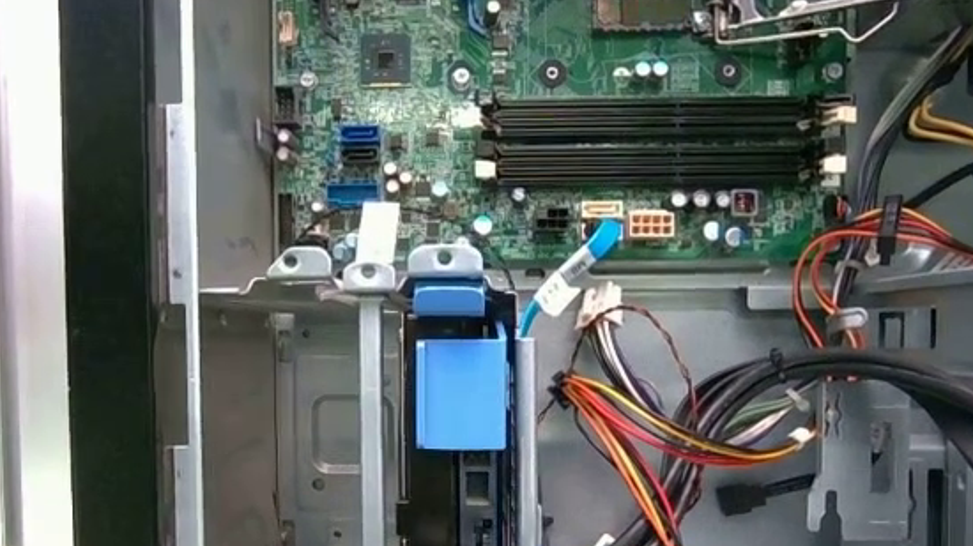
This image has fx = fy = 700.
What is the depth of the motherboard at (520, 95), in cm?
29.5
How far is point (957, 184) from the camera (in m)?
0.305
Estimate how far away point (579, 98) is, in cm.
29.9
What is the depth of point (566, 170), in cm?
29.7
